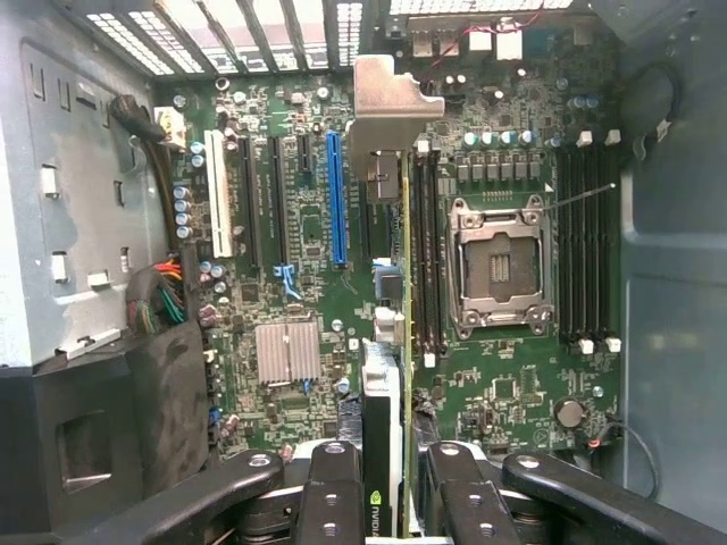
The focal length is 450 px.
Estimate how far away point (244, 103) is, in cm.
31.1
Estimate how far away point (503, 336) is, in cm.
33.2
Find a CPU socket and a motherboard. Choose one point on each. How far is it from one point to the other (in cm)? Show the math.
CPU socket: at (498, 258), depth ≈ 32.5 cm
Motherboard: at (291, 237), depth ≈ 32.0 cm
Offset across the image ≈ 15.0 cm
Depth offset = 32.5 − 32.0 = 0.5 cm
Total distance = √(offset across the image² + depth offset²) = √(15.0² + 0.5²) = 15.0 cm
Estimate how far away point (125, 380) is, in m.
0.207
